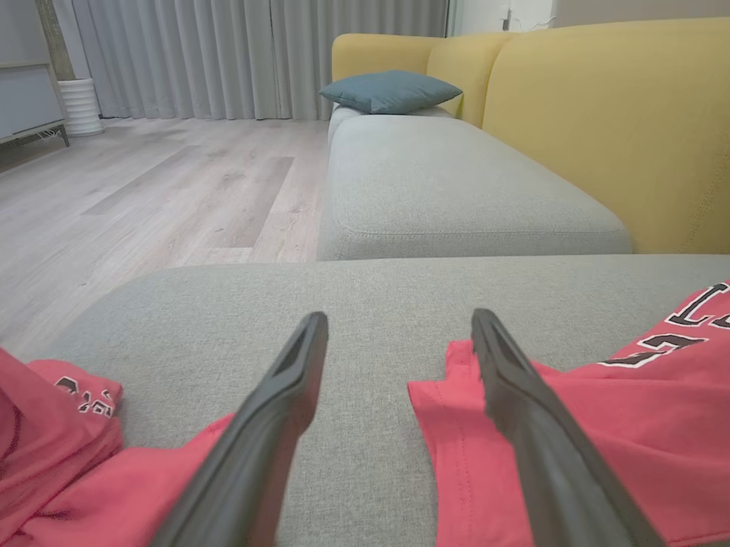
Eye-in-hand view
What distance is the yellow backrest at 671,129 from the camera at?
59.2 centimetres
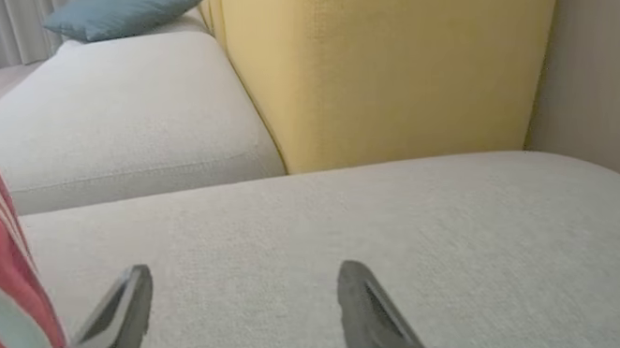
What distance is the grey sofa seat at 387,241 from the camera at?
34.7 centimetres
